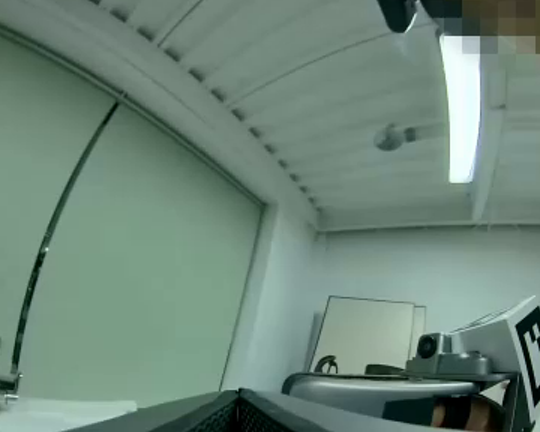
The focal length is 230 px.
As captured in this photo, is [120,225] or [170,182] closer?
[120,225]

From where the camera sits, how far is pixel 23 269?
836 millimetres

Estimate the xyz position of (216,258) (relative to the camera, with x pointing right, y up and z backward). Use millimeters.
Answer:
(-485, -383, -2019)

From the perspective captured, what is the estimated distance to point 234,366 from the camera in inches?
72.19

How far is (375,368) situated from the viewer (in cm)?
115.7

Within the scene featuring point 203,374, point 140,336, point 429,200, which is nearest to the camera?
point 140,336

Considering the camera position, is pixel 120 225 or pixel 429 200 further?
pixel 429 200

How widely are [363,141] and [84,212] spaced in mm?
2265

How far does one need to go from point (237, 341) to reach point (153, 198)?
5.031 feet

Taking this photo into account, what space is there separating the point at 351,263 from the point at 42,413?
9.844 feet

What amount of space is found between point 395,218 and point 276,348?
207.2 cm

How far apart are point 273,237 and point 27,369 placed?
7.712ft

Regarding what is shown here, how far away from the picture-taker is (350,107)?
5.904ft

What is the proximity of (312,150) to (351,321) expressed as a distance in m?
1.75

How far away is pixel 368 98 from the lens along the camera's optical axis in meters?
1.70

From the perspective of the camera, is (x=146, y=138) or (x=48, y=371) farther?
(x=146, y=138)

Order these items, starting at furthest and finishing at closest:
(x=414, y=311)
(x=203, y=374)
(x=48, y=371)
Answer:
(x=414, y=311), (x=203, y=374), (x=48, y=371)

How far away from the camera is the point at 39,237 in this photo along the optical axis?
0.95 meters

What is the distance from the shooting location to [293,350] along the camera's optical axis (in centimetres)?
243.2

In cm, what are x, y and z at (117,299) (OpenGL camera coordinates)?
(-103.9, -52.8, -125.6)

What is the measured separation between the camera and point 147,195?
5.233ft

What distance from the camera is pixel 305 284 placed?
2795 millimetres

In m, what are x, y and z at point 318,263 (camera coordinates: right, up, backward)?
(0.655, -0.605, -2.983)
